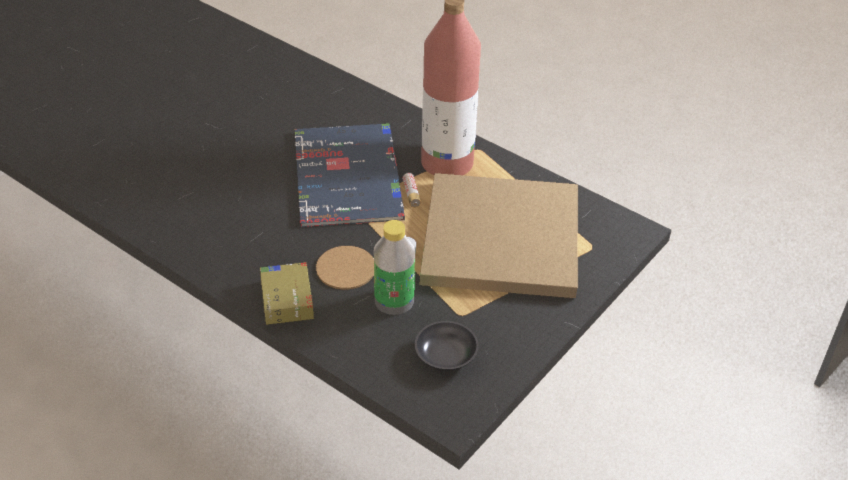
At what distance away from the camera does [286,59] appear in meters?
2.105

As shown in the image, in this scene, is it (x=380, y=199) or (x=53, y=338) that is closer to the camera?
(x=380, y=199)

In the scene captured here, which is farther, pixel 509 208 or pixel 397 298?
pixel 509 208

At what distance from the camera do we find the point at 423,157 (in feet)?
6.127

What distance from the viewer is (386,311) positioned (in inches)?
64.41

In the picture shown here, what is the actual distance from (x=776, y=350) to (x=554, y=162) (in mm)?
750

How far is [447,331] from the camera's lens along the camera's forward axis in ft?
5.255

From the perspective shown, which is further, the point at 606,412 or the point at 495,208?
the point at 606,412

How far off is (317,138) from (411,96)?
3.767 feet

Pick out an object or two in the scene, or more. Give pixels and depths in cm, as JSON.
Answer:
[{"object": "bowl", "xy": [446, 345], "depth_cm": 159.1}, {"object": "bottle", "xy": [450, 93], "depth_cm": 174.4}]

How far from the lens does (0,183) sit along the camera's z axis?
9.003ft

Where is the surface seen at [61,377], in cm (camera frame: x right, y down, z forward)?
(-74.4, 28.2, 230.7)

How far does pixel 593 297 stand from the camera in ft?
5.481

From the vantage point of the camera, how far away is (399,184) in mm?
1835

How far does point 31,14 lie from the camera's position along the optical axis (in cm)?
220.1

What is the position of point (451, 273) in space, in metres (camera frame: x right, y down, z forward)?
(0.041, 0.050, 1.667)

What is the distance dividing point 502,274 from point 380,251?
0.671 feet

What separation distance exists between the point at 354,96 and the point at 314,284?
47.5 cm
